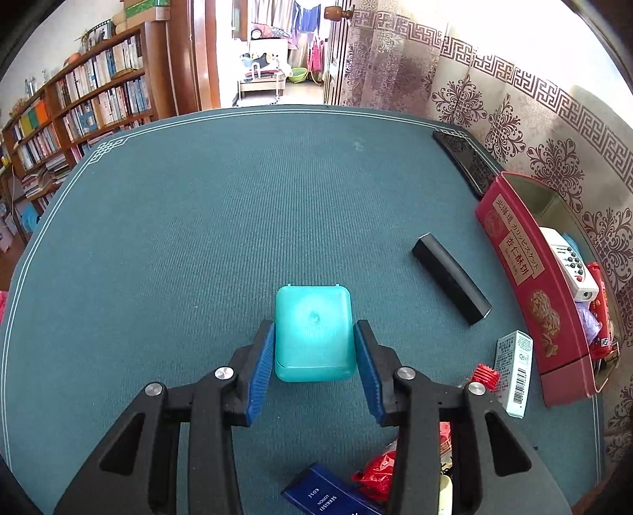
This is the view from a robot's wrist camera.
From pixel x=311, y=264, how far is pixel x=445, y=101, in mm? About 447 mm.
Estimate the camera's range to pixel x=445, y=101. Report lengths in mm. About 345 mm.
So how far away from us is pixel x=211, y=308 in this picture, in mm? About 153 mm.
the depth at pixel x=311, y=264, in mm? About 178 mm.
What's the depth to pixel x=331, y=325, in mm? About 115 mm.
